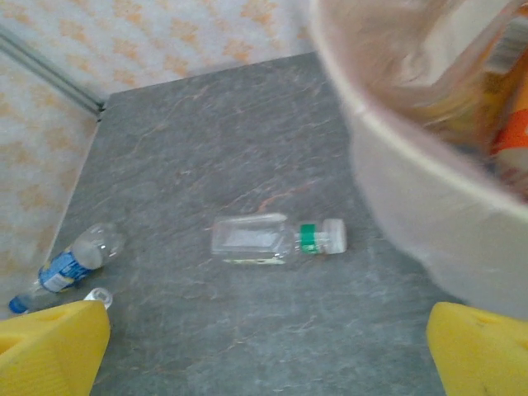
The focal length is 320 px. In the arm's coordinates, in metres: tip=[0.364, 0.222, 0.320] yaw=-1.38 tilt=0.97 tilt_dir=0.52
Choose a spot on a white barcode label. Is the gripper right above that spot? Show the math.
White barcode label: pixel (512, 44)
Where the gripper would land: (390, 339)
Offset right in the image: about 0.123 m
Offset up in the image: about 0.169 m
Image right, in the arm's axes = (cos(yaw), sin(yaw)) = (cos(-1.38), sin(-1.38)) = (0.190, -0.982)
Image up, in the arm's axes = (-sin(yaw), cos(yaw)) = (0.982, 0.190)
Move = offset right * image right + offset up * image up = 0.123 * (0.190, -0.982) + 0.169 * (0.982, 0.190) = (0.189, -0.089) m
New position = tip + move = (0.364, 0.222) + (0.189, -0.089) = (0.553, 0.133) m
Length of the move = sqrt(0.189^2 + (-0.089)^2) = 0.209 m
Lined up (within 0.02 m)? 0.209 >= 0.02, so no
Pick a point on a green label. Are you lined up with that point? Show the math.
Green label: pixel (308, 245)
Where the gripper would land: (390, 339)
Offset right in the image: about -0.069 m
Offset up in the image: about 0.099 m
Image right, in the arm's axes = (cos(yaw), sin(yaw)) = (cos(-1.38), sin(-1.38)) = (0.190, -0.982)
Image up, in the arm's axes = (-sin(yaw), cos(yaw)) = (0.982, 0.190)
Move = offset right * image right + offset up * image up = -0.069 * (0.190, -0.982) + 0.099 * (0.982, 0.190) = (0.084, 0.087) m
New position = tip + move = (0.364, 0.222) + (0.084, 0.087) = (0.448, 0.309) m
Length of the move = sqrt(0.084^2 + 0.087^2) = 0.121 m
Lined up (within 0.02 m)? 0.121 >= 0.02, so no
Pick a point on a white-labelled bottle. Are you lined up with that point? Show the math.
White-labelled bottle: pixel (265, 238)
Where the gripper would land: (390, 339)
Offset right in the image: about -0.118 m
Offset up in the image: about 0.109 m
Image right, in the arm's axes = (cos(yaw), sin(yaw)) = (cos(-1.38), sin(-1.38)) = (0.190, -0.982)
Image up, in the arm's axes = (-sin(yaw), cos(yaw)) = (0.982, 0.190)
Move = offset right * image right + offset up * image up = -0.118 * (0.190, -0.982) + 0.109 * (0.982, 0.190) = (0.085, 0.137) m
New position = tip + move = (0.364, 0.222) + (0.085, 0.137) = (0.449, 0.359) m
Length of the move = sqrt(0.085^2 + 0.137^2) = 0.161 m
Lined up (within 0.02 m)? 0.161 >= 0.02, so no
